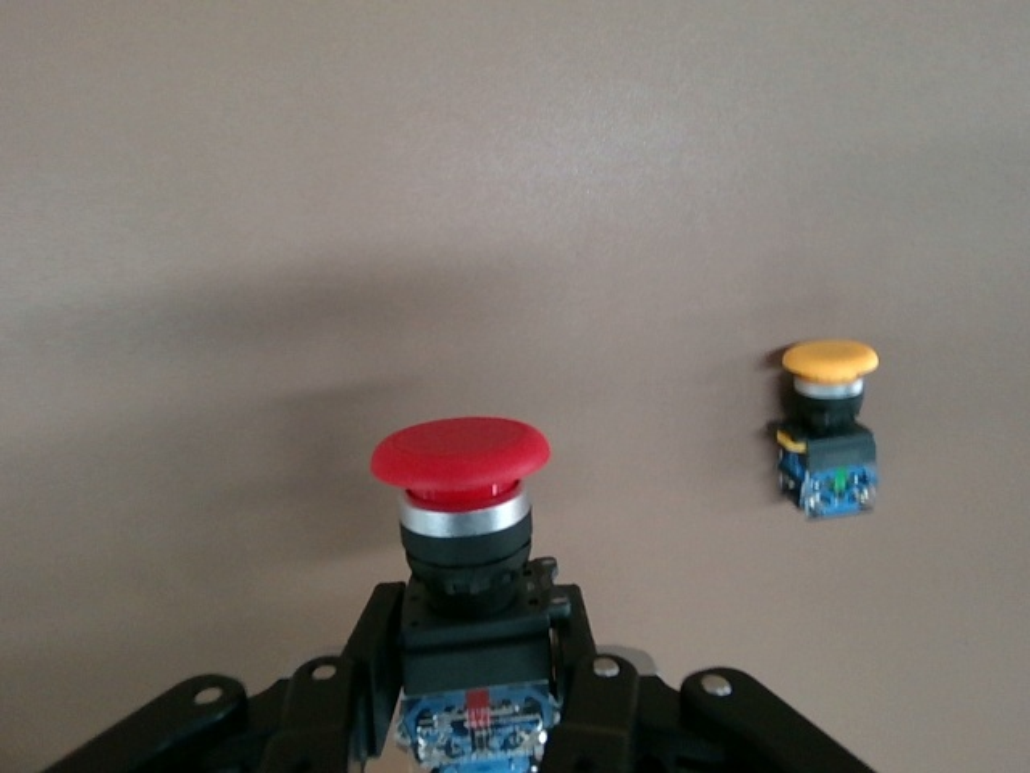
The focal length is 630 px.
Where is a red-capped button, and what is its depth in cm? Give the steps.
Pixel: (462, 462)
Edge pixels: (372, 463), (543, 463)
Apparent size = 543 - 372 = 171 px
Actual size: about 3.6 cm
Depth = focal length * actual size / apparent size = 630 * 3.6 / 171 = 13.3 cm
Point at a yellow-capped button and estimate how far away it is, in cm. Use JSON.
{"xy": [834, 361], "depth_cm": 26.7}
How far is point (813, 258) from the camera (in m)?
0.282
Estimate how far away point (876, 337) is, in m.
0.294
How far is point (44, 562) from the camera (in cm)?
29.3
